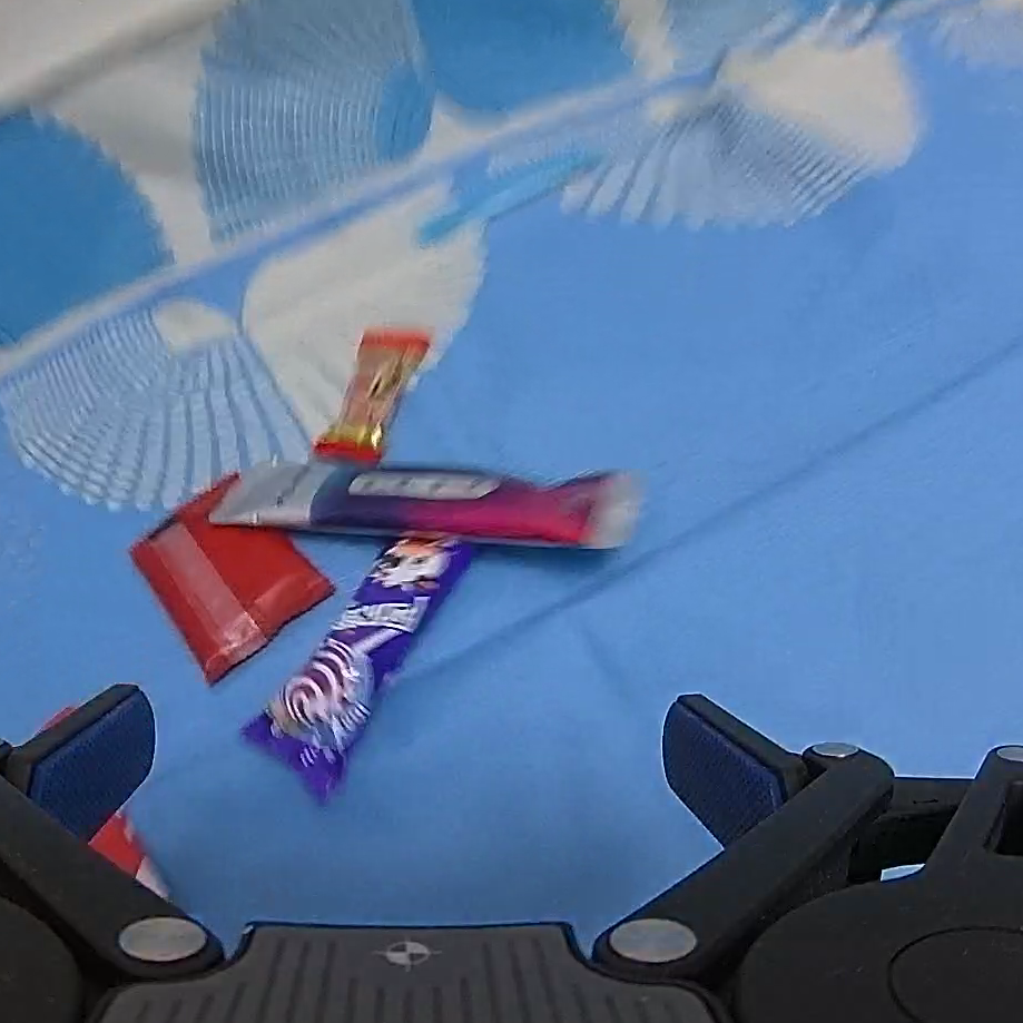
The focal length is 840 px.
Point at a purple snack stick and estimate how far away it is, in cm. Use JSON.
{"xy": [363, 665], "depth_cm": 25.3}
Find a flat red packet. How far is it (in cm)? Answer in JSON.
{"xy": [233, 587], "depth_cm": 30.0}
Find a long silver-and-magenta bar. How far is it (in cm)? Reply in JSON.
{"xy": [429, 505], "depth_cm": 28.7}
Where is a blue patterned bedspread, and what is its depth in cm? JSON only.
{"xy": [917, 448], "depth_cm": 24.8}
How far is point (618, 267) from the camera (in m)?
0.351
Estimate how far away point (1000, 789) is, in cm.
7.2
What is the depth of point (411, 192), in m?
0.431
